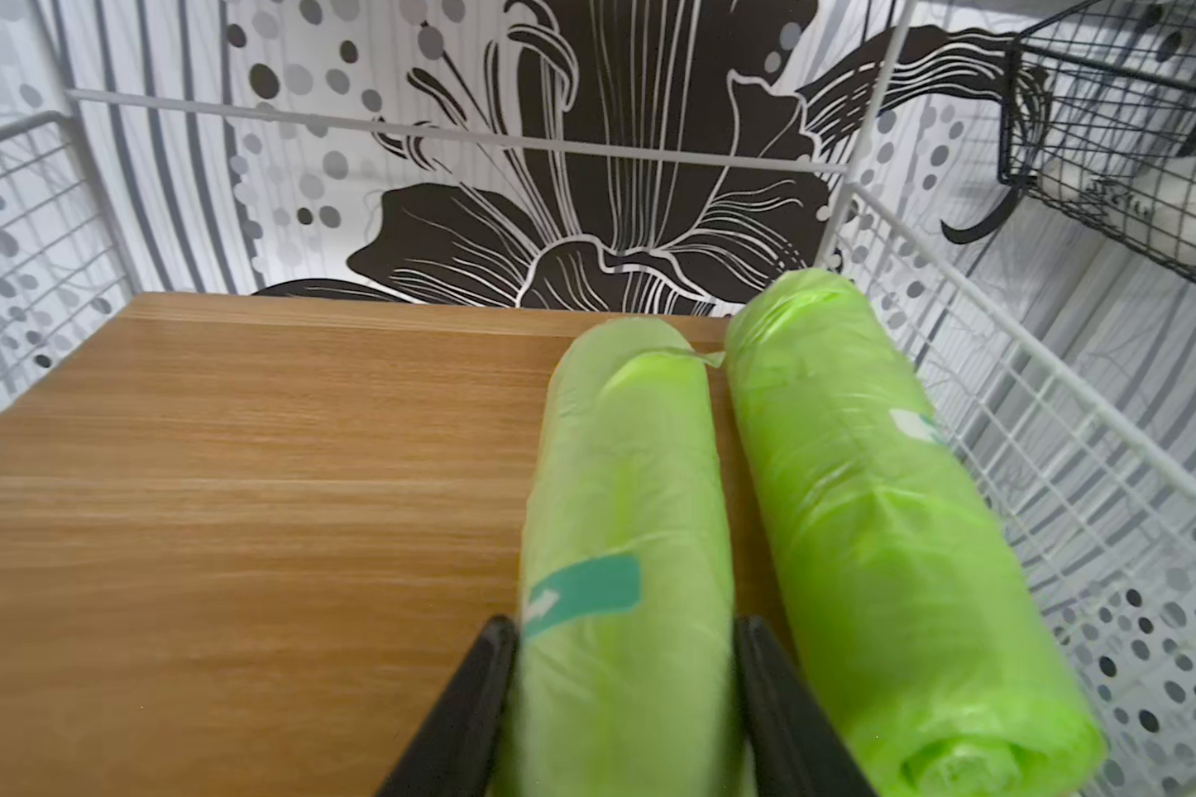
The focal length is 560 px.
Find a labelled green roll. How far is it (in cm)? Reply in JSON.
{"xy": [938, 674], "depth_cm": 9.4}
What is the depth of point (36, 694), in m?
0.12
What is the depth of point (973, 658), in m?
0.10
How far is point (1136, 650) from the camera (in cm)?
39.1
